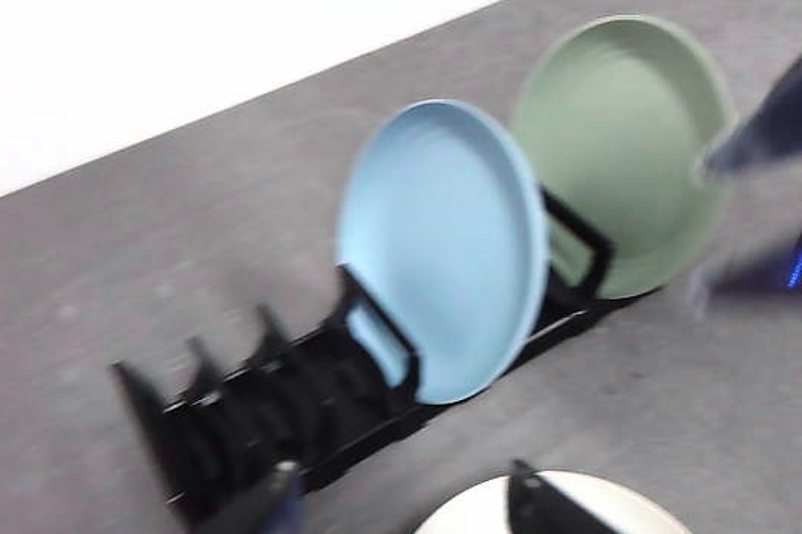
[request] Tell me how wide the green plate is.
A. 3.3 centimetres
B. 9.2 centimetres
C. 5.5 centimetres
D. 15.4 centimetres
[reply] D.
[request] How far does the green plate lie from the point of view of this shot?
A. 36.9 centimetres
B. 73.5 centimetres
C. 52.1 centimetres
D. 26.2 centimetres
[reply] C.
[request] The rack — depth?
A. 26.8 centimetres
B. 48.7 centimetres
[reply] B.
